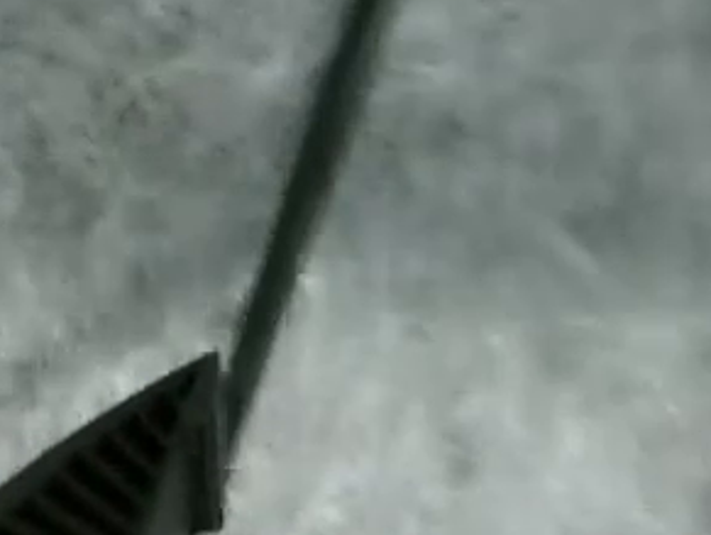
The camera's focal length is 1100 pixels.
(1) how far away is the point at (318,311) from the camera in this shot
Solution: Approximately 0.144 meters.
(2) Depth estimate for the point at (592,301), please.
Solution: Approximately 0.142 meters.
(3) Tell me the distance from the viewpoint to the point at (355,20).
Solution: Approximately 0.133 meters.
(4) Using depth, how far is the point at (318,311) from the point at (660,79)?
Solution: Approximately 0.051 meters.
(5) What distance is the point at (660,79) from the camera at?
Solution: Approximately 0.134 meters.
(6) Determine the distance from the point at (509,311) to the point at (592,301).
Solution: Approximately 0.010 meters.
